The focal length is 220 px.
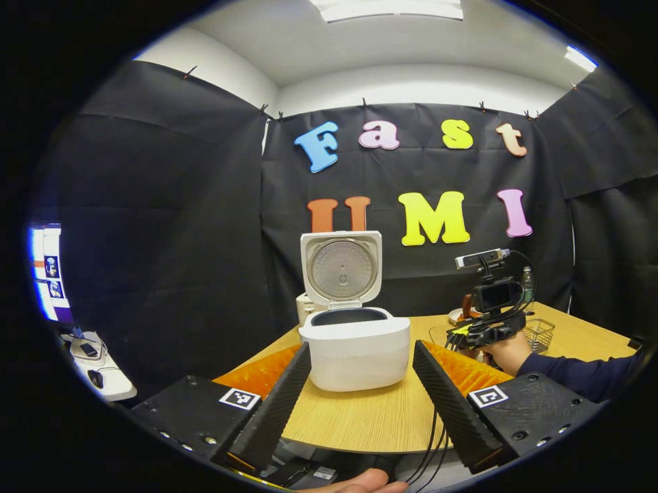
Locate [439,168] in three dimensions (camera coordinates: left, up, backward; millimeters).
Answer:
(-533, 451, -923)

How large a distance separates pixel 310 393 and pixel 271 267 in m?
0.805

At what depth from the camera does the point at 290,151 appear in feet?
3.716

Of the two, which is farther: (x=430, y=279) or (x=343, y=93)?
(x=343, y=93)

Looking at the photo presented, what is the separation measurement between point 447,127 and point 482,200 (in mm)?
524

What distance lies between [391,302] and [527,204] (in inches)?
36.24

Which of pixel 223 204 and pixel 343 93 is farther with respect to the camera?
pixel 343 93

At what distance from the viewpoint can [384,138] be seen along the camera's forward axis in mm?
1016

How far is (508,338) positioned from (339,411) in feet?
1.110

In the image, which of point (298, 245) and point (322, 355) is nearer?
point (322, 355)

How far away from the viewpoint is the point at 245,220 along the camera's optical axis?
1.024 metres

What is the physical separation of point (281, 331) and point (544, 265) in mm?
1456

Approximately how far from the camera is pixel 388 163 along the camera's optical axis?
39.69 inches

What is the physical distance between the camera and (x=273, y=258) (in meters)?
1.114

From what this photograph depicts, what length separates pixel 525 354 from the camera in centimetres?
19.4

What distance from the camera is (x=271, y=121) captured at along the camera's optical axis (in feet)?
3.830

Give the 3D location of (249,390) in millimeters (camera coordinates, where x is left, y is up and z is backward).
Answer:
(43, -78, -79)

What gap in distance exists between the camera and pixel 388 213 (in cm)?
98.9

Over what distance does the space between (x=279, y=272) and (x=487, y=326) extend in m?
0.986

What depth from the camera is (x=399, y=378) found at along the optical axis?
0.362 metres

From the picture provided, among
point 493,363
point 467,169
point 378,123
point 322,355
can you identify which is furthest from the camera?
point 378,123

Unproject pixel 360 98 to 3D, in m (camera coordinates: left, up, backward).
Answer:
(-0.143, 1.097, -1.101)

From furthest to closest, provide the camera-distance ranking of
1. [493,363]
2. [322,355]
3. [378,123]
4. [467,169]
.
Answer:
[378,123], [467,169], [322,355], [493,363]
